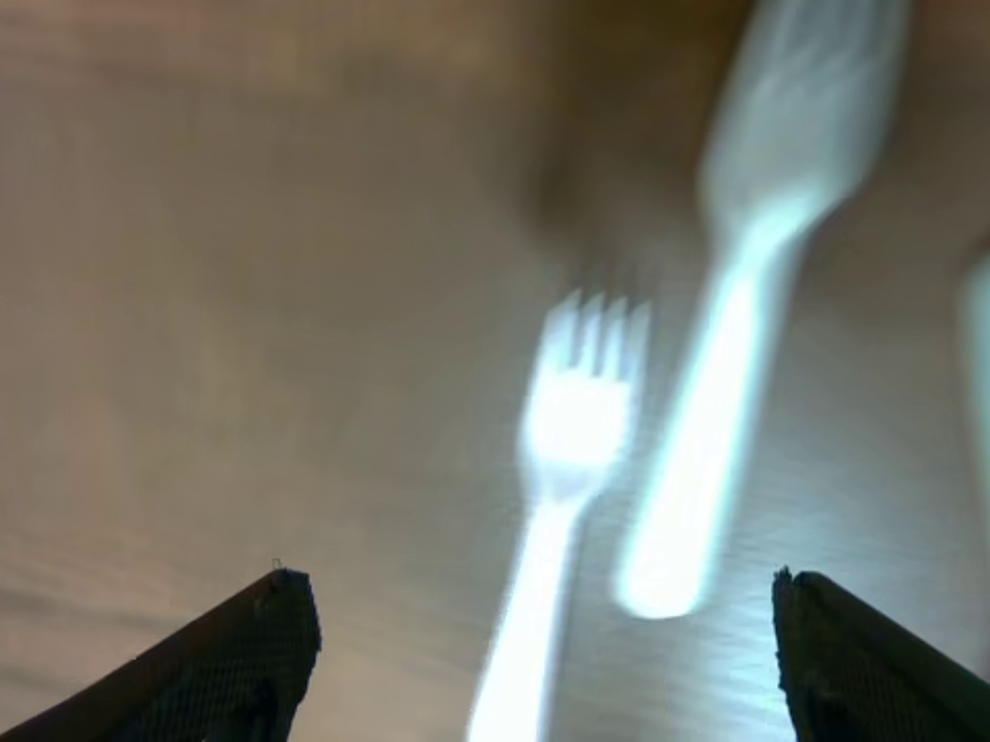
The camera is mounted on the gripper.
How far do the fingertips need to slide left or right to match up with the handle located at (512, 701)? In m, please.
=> 0.007 metres left
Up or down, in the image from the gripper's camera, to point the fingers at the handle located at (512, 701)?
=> down
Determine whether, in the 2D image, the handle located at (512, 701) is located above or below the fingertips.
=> below
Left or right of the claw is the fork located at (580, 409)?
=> right
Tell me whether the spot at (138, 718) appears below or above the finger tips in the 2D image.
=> below
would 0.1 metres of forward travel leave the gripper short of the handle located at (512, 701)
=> nope
